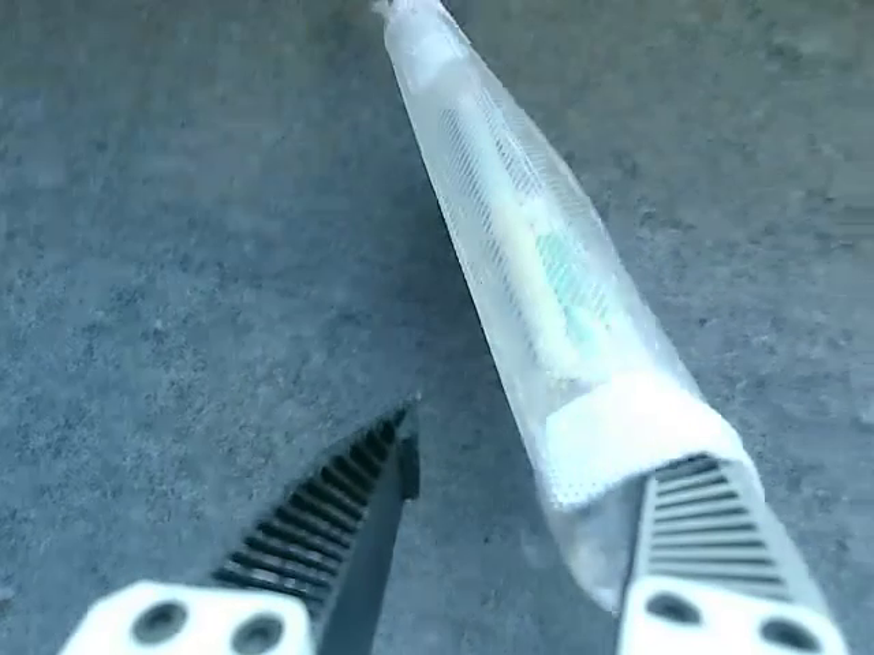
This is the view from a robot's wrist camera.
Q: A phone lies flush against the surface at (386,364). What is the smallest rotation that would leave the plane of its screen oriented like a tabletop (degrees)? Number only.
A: 0
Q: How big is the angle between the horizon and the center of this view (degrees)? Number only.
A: 76
